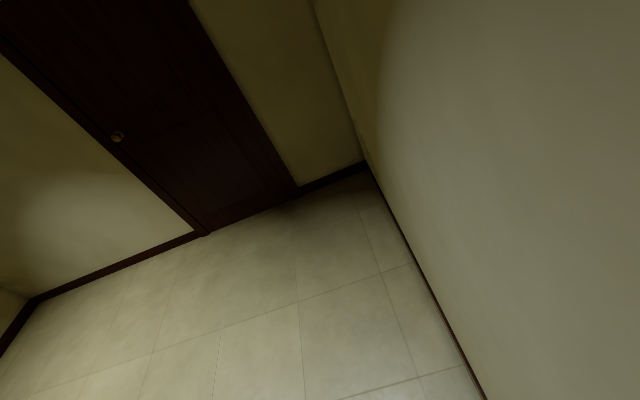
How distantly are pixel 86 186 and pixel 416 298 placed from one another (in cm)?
227.1

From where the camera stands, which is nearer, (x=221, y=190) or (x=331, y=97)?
(x=331, y=97)

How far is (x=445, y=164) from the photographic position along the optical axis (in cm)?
42.5

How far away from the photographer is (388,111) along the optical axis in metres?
0.670

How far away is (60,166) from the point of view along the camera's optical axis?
1786mm

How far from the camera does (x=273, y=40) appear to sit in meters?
1.496

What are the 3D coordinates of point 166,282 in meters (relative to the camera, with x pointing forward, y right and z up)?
(2.106, -1.197, -0.644)

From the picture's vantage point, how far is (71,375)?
181.1 centimetres

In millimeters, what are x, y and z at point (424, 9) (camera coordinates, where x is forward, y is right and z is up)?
(299, 116, 211)

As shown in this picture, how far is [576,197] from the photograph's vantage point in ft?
0.633

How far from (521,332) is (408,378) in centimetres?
89.6

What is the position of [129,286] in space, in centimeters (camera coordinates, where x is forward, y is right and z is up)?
(225.1, -158.9, -72.1)

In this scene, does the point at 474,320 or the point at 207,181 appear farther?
the point at 207,181

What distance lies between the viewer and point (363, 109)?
1.099 meters

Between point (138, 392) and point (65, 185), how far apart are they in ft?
4.745

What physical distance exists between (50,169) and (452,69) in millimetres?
2444

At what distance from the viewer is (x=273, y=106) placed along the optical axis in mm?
1728

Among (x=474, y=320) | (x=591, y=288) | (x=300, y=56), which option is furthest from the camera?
(x=300, y=56)

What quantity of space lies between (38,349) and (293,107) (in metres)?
2.743

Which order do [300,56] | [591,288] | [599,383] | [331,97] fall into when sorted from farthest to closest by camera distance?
1. [331,97]
2. [300,56]
3. [599,383]
4. [591,288]

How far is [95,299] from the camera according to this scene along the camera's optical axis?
230.6cm

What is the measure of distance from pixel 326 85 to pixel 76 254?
2495 mm

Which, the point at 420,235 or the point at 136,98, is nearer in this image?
the point at 420,235
